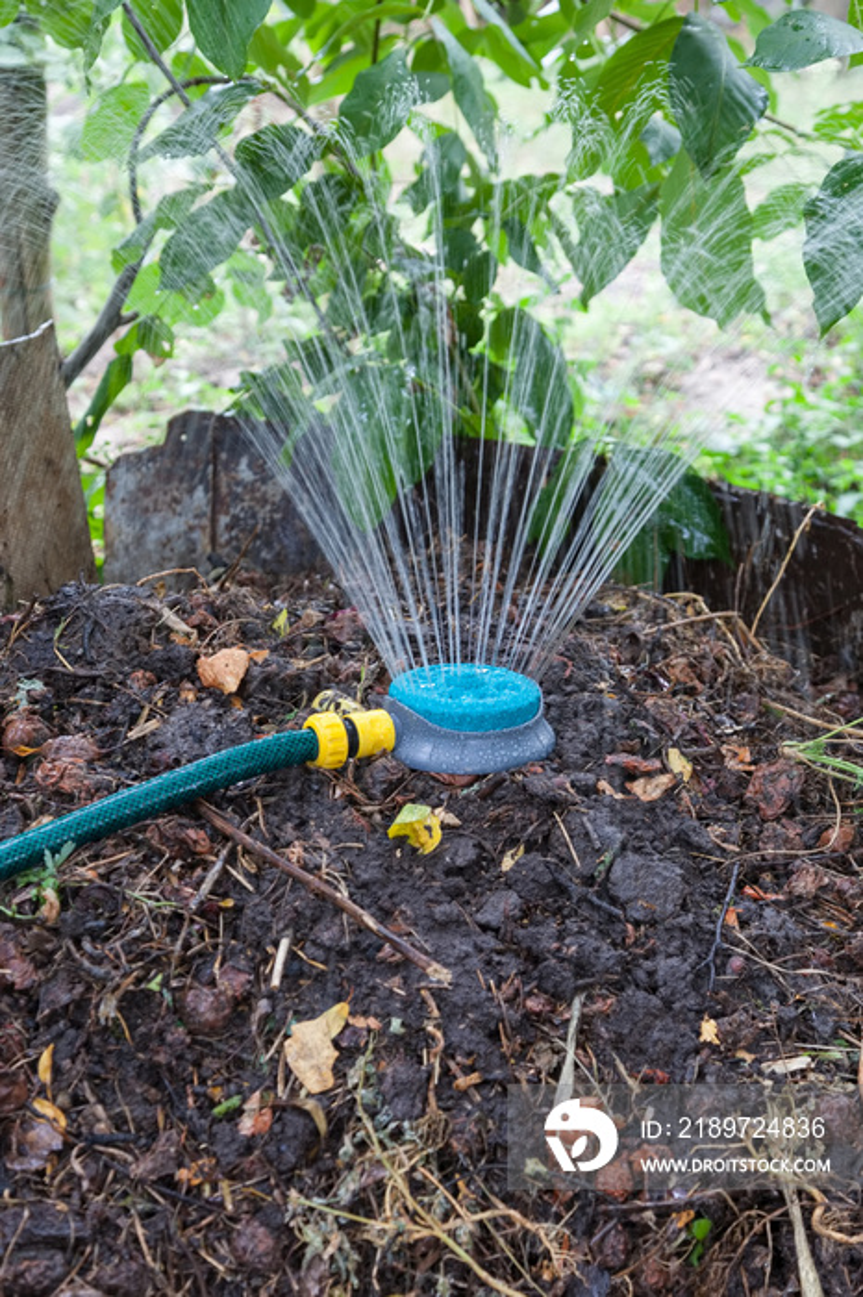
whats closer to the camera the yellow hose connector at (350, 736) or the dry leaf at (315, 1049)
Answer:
dry leaf
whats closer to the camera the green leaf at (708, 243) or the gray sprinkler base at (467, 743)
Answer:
gray sprinkler base
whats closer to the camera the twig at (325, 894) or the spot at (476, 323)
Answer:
twig at (325, 894)
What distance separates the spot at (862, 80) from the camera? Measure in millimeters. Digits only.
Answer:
1100
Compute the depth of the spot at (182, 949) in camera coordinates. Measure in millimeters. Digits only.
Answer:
818
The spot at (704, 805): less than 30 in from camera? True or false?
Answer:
False
